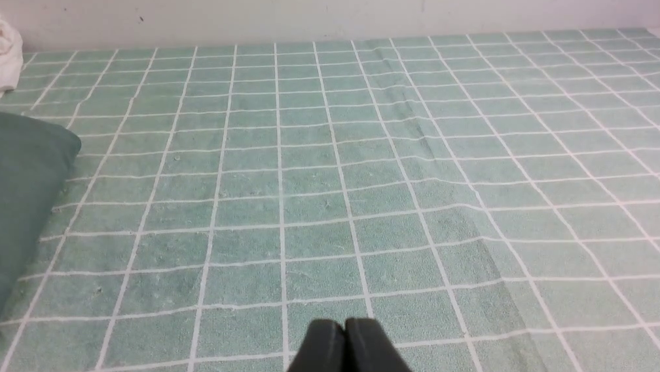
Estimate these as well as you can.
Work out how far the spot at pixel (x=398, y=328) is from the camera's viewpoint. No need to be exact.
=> 13 in
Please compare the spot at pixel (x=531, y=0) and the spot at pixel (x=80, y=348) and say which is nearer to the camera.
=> The spot at pixel (x=80, y=348)
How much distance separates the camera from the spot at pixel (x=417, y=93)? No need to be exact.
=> 25 in
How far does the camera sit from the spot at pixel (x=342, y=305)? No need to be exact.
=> 14 in
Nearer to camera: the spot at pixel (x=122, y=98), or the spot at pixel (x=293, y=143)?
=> The spot at pixel (x=293, y=143)
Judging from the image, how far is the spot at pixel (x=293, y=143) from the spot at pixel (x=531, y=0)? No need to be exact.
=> 17 in
